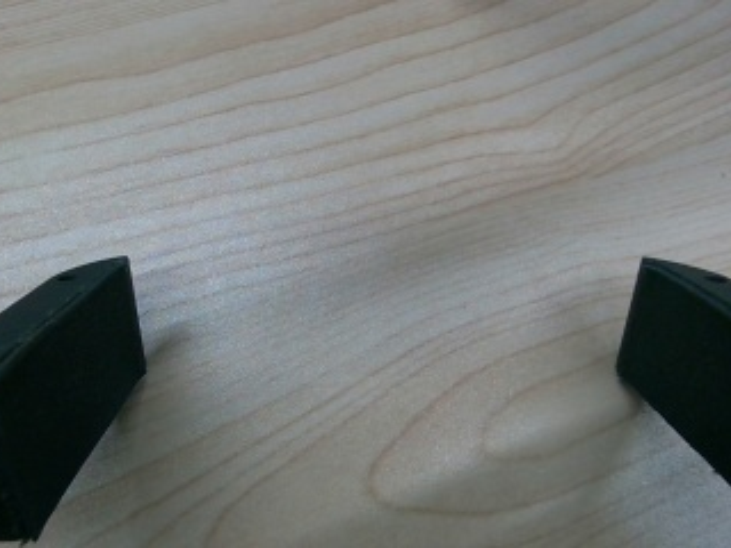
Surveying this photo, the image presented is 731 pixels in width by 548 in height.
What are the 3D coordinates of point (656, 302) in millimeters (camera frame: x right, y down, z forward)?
(45, 4, 79)

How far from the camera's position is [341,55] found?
12.9 cm

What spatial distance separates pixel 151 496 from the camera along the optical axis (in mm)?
85

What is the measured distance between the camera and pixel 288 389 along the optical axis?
0.094 metres

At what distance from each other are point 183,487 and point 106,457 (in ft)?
0.051

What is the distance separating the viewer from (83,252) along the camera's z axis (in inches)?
4.04

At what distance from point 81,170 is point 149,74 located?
32 millimetres

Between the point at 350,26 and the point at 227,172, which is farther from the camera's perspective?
the point at 350,26

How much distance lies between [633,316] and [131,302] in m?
0.082

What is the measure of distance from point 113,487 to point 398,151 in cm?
9.1

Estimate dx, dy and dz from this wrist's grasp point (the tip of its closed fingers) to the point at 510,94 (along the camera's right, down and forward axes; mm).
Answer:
(32, -47, 14)

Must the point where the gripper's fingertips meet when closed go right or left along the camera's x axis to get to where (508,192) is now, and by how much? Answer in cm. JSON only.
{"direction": "right", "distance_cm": 2.8}

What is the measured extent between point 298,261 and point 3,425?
6.2 cm

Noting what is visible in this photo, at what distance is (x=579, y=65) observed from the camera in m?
0.132

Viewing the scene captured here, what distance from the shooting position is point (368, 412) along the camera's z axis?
93 millimetres

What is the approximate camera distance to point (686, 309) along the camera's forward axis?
0.073m

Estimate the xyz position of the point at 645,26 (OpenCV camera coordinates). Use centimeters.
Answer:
(7.7, -6.8, 13.9)

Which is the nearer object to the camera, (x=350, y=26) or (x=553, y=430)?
(x=553, y=430)

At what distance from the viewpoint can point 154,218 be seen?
0.351 feet

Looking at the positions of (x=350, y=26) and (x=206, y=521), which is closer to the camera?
(x=206, y=521)

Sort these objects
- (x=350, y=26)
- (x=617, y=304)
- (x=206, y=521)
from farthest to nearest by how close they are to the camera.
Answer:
(x=350, y=26) > (x=617, y=304) > (x=206, y=521)

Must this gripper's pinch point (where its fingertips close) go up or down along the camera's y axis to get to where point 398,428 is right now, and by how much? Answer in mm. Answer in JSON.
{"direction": "down", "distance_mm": 27}

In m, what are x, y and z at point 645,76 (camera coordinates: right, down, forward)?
(0.072, -0.051, 0.131)

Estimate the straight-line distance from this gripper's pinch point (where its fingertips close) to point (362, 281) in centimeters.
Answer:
1.0

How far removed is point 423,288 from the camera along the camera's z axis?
0.340ft

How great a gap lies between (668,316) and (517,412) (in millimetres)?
32

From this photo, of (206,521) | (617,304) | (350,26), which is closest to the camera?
(206,521)
